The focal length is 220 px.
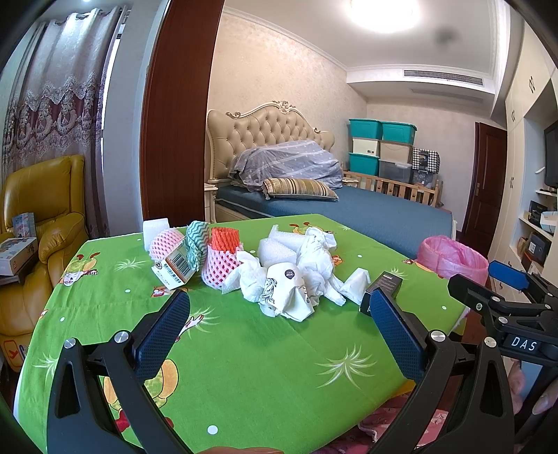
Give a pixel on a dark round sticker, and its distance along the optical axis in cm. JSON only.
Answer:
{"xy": [290, 274], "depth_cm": 28.3}

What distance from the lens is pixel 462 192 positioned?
283.8 centimetres

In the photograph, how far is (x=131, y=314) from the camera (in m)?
0.25

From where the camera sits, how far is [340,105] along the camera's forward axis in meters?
3.25

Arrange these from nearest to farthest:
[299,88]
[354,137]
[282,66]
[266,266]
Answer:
1. [266,266]
2. [282,66]
3. [299,88]
4. [354,137]

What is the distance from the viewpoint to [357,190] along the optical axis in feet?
7.69

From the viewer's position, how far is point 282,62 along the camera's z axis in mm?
2233

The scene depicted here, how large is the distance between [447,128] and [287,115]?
3.07 m

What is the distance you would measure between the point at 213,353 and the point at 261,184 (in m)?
1.66

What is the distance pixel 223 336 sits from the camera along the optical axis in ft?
0.81

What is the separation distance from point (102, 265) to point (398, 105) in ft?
16.02

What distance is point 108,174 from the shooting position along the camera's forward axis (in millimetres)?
1122

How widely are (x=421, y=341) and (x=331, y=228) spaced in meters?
0.61

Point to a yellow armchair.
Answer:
[38,217]

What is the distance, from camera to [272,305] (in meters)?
0.28

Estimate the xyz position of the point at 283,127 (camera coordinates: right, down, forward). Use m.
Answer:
(0.034, -1.256, 2.416)

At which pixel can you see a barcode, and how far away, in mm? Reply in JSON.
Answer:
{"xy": [174, 271], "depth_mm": 293}

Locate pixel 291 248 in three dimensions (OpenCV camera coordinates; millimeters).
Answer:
(20, 33, 408)

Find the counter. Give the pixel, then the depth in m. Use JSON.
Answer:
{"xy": [265, 367], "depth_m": 0.209}

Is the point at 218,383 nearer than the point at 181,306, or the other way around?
the point at 181,306

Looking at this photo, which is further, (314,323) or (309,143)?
(309,143)
